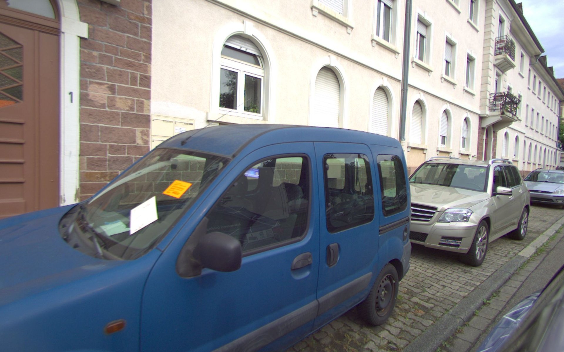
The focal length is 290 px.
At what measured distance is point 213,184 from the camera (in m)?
3.09

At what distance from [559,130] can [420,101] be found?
1477 inches

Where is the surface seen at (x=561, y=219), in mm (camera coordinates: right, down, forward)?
(8426, 1345, 8686)

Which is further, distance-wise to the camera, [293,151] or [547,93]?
[547,93]

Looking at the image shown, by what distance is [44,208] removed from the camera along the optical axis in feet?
6.96

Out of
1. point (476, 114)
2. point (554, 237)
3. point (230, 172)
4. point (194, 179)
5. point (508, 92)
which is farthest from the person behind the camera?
point (508, 92)

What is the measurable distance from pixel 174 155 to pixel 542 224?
32.5ft

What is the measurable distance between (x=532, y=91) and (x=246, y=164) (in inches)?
1283

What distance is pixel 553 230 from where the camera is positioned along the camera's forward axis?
718cm

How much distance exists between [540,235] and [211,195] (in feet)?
24.6

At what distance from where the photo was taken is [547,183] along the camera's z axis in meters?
11.6

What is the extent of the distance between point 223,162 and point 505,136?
23081mm

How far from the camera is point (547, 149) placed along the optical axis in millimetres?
30949

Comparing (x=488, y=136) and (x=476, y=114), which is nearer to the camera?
(x=476, y=114)

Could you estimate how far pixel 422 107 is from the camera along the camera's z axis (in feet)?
37.9

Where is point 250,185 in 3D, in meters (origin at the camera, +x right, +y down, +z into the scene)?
(-0.24, 0.11, 2.55)

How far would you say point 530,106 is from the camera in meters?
24.9

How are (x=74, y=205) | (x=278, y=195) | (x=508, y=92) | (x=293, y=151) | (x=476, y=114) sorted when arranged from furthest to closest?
(x=508, y=92) > (x=476, y=114) > (x=278, y=195) > (x=74, y=205) > (x=293, y=151)

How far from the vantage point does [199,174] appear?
1616 mm

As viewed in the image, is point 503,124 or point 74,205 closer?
point 74,205

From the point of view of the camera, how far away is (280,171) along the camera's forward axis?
1838 mm

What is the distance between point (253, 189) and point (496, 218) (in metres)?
4.60

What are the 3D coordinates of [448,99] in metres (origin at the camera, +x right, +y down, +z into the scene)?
(7.39, -3.05, 12.67)
